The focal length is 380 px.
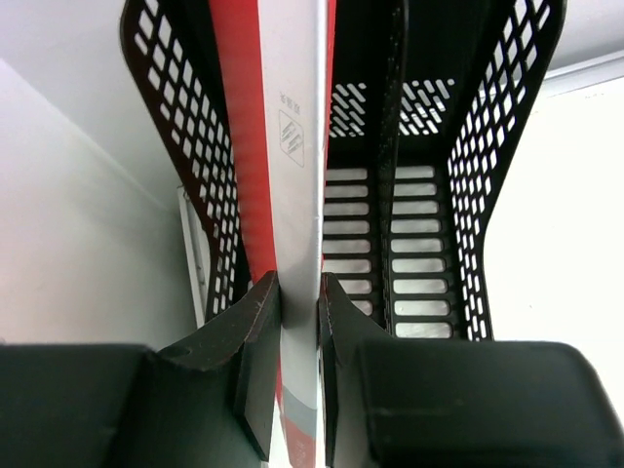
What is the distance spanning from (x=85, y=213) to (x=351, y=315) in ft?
1.22

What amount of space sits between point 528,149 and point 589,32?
0.610ft

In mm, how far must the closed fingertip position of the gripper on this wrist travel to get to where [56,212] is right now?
294

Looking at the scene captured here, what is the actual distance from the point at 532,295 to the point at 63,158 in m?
0.50

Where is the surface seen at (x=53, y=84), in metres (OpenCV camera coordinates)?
(-0.249, -0.147, 0.358)

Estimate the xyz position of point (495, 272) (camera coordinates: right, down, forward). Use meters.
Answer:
(0.201, 0.037, 0.421)

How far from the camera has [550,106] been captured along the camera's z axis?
1.597ft

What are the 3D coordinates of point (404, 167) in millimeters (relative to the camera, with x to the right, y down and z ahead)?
(111, -89, 472)

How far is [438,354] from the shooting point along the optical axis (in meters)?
0.03

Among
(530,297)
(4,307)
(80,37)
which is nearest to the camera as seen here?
(4,307)

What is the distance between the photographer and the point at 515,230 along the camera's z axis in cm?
43.5

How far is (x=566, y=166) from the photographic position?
45.6cm

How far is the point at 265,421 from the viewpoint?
0.300 ft

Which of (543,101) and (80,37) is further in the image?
(543,101)

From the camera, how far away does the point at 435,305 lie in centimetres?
41.6

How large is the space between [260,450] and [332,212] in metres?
0.38

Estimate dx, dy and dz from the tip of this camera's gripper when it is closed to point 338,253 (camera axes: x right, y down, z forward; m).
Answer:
(0.033, -0.001, 0.287)

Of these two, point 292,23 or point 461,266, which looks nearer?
point 292,23

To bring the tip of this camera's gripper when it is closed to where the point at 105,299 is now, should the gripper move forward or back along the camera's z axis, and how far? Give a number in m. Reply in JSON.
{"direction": "forward", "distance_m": 0.220}

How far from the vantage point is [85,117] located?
1.310ft

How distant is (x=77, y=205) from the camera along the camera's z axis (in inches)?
14.53

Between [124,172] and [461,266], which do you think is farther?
[124,172]

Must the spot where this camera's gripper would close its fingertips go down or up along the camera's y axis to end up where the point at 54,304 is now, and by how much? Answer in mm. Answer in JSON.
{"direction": "down", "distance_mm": 36}

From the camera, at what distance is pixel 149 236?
1.606 ft

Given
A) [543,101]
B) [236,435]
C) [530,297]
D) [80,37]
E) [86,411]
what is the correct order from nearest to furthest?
[86,411]
[236,435]
[80,37]
[530,297]
[543,101]

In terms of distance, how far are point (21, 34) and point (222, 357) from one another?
387 mm

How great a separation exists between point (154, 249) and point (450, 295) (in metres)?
0.37
